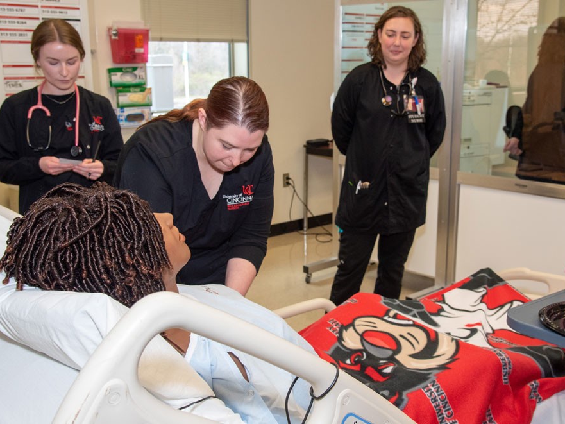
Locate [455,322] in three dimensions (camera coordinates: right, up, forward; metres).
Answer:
(0.54, -0.35, 1.88)

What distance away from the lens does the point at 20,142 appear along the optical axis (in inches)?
86.2

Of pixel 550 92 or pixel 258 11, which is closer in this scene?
pixel 550 92

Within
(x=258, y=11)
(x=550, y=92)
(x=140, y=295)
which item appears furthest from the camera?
(x=258, y=11)

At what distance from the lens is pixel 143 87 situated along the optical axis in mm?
3715

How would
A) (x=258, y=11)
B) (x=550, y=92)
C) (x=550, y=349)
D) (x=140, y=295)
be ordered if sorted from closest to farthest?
(x=140, y=295) < (x=550, y=349) < (x=550, y=92) < (x=258, y=11)

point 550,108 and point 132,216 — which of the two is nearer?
point 132,216

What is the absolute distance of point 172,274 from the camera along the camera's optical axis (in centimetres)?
115

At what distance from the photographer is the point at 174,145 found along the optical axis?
160 centimetres

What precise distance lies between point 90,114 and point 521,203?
2.09 metres

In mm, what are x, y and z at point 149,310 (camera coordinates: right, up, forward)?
(-154, -113, 680)

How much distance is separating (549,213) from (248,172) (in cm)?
183

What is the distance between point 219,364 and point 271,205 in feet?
2.74

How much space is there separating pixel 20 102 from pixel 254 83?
1.10 meters

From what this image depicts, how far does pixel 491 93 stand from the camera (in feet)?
10.2

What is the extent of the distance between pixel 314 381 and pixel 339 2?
2972mm

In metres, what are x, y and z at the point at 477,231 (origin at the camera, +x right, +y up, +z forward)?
(1.04, -0.11, 3.19)

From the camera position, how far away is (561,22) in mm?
2764

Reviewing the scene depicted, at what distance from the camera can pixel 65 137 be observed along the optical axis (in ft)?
7.23

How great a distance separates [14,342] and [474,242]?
2656 millimetres

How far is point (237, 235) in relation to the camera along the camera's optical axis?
70.1 inches

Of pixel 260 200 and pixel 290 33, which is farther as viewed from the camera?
pixel 290 33

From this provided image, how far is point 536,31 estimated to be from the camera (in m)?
2.88
